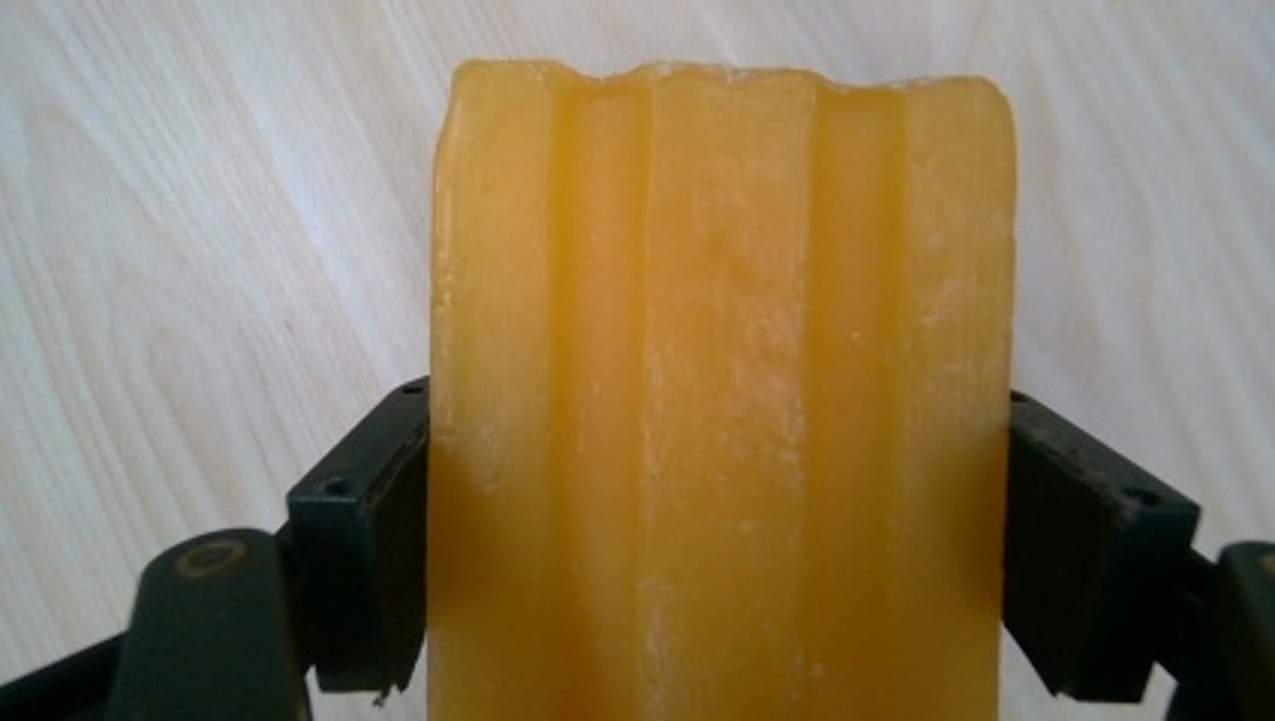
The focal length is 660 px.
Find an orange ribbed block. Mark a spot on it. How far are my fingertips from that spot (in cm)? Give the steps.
Where the fingertips would meet: pixel (688, 398), depth ≈ 11.2 cm
Orange ribbed block: pixel (723, 392), depth ≈ 7.1 cm
Forward = object depth − fingertip depth = 7.1 − 11.2 = -4.1 cm
Right of the fingertips ≈ 0.1 cm
Down from the fingertips ≈ -0.3 cm
Straight-line distance = √(forward² + right² + down²) = √((-4.1)² + 0.1² + (-0.3)²) = 4.1 cm
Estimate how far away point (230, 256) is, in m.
0.132
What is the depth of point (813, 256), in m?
0.071
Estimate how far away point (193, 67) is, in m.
0.133
